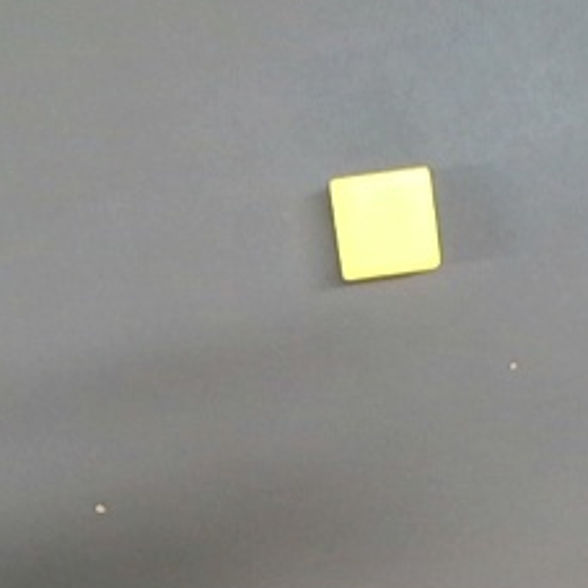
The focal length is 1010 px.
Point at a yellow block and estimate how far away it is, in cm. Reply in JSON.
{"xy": [382, 211], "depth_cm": 49.5}
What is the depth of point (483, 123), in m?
0.525
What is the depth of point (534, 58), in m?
0.518
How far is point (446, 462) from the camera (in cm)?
56.3
